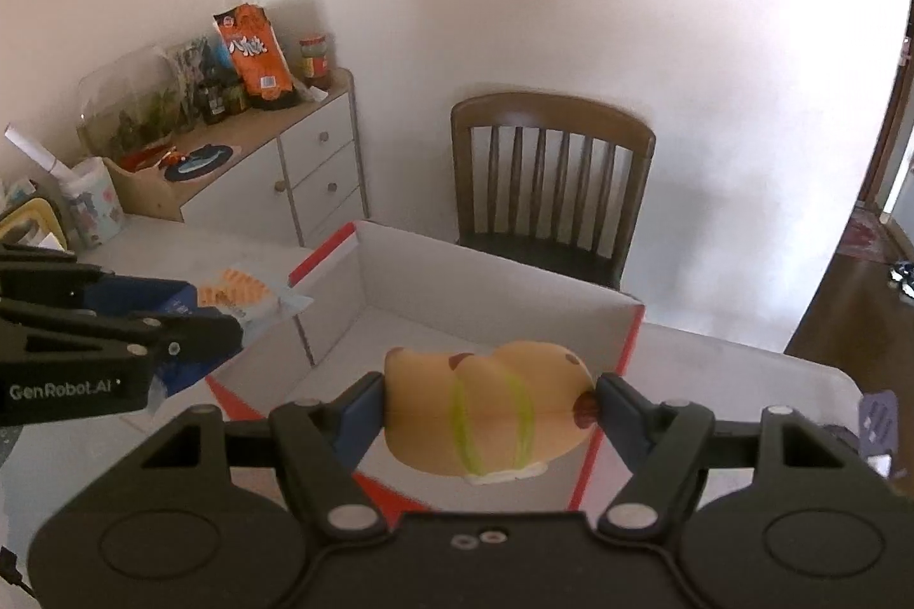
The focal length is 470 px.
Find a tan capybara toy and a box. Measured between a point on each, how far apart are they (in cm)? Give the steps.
Tan capybara toy: pixel (496, 417), depth ≈ 12.4 cm
Box: pixel (382, 287), depth ≈ 47.0 cm
Gap across the image ≈ 11.5 cm
Depth gap = 47.0 − 12.4 = 34.6 cm
Straight-line distance = √(gap across the image² + depth gap²) = √(11.5² + 34.6²) = 36.5 cm
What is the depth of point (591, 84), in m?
0.961
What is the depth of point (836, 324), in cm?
158.9
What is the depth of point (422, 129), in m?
1.133
